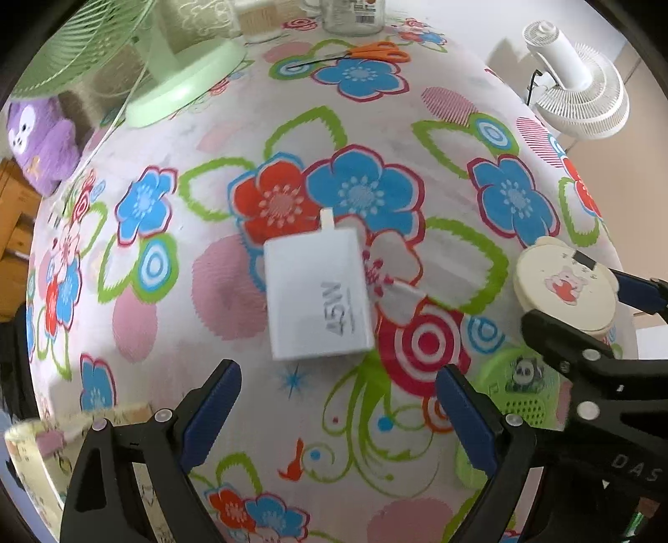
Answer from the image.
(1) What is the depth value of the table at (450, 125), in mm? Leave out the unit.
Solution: 155
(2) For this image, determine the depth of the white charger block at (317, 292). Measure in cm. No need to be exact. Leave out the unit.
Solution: 11
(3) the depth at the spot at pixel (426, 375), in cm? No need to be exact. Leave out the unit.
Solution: 13
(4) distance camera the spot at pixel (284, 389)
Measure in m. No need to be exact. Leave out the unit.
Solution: 0.13
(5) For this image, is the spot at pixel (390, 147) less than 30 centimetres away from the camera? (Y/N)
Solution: Y
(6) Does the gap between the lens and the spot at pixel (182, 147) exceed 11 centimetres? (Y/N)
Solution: Y
